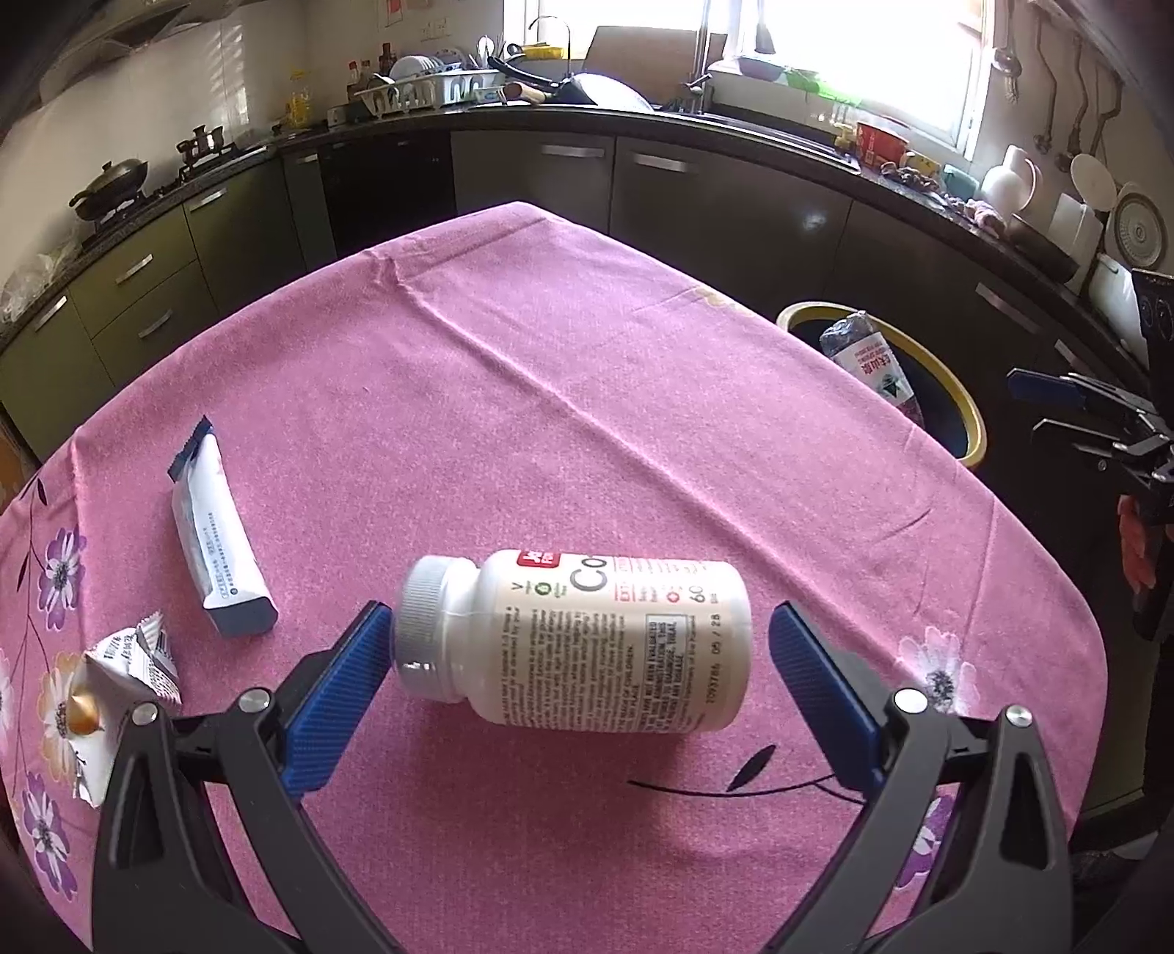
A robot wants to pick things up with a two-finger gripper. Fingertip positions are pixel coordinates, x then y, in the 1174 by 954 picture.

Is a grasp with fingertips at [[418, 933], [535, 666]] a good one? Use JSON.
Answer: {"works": false, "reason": "finger_hits_object"}

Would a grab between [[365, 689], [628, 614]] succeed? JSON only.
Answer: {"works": false, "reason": "finger_hits_object"}

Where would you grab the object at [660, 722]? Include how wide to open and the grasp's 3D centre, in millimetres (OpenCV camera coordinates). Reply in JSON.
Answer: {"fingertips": [[540, 781], [581, 550]], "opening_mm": 70, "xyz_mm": [-5, 48, 118]}

